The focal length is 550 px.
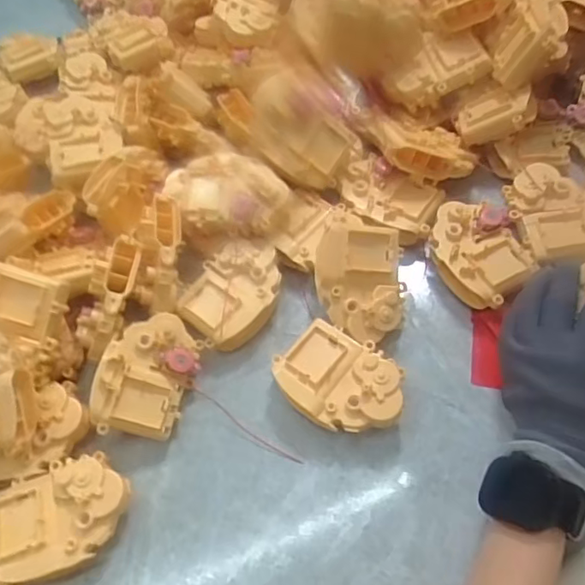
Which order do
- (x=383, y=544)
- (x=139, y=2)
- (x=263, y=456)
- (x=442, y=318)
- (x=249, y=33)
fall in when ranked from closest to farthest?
(x=383, y=544) → (x=263, y=456) → (x=442, y=318) → (x=249, y=33) → (x=139, y=2)

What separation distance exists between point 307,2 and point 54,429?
45.4 cm

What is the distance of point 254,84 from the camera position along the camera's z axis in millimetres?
558

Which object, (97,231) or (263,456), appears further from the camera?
(97,231)

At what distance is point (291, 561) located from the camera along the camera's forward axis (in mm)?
395

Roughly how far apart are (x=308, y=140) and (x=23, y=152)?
0.30 meters

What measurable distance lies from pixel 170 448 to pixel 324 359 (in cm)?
14.2

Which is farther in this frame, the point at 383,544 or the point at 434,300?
the point at 434,300

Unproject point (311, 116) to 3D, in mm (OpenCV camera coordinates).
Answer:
(17, -158, 494)

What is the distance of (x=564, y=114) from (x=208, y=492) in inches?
18.85

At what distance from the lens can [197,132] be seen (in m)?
0.52

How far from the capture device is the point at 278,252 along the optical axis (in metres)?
0.50

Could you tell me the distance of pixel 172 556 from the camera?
405 millimetres

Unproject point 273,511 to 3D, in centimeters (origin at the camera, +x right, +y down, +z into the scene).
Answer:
(-1.4, 16.3, 41.5)

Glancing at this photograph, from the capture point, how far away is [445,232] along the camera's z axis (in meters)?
0.48

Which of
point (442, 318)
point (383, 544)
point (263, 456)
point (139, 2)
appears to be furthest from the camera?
point (139, 2)

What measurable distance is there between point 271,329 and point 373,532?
18.5cm

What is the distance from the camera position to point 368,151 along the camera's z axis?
563 millimetres

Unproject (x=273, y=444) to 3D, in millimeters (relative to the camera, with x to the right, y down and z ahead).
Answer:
(-15, 120, 439)

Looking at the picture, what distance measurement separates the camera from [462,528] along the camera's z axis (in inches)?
15.55

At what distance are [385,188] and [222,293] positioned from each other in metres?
0.18

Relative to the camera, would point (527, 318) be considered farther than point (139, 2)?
No

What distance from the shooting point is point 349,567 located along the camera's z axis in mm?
390
